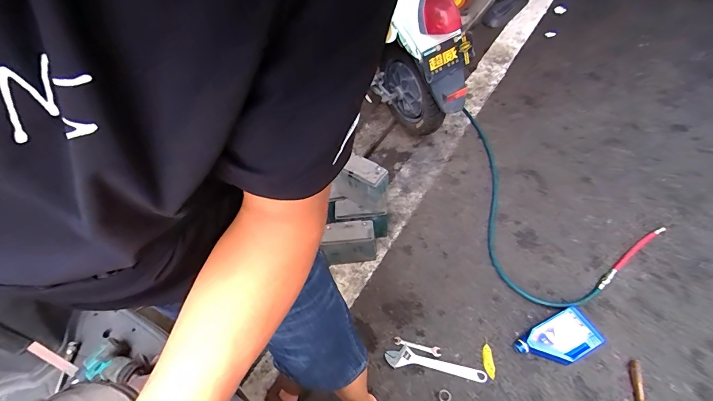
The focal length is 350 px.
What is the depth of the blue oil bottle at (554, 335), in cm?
104.7
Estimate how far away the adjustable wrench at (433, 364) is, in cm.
107.6
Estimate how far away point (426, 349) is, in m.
1.111
